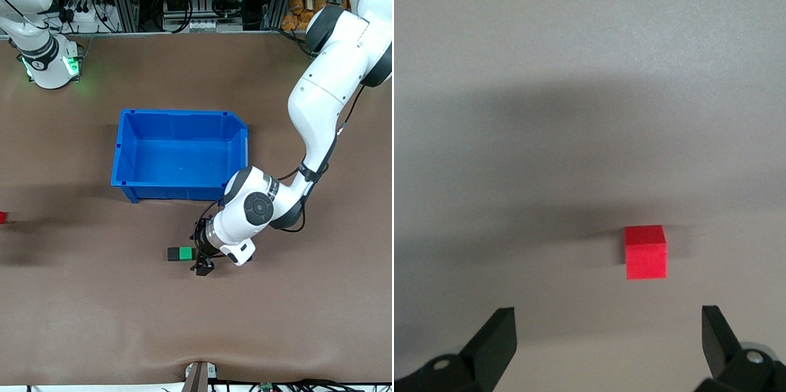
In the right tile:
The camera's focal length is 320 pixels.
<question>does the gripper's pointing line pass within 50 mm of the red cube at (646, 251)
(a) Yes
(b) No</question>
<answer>(a) Yes</answer>
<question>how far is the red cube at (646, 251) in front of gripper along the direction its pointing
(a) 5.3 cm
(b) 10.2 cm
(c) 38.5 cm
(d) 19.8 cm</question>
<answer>(b) 10.2 cm</answer>
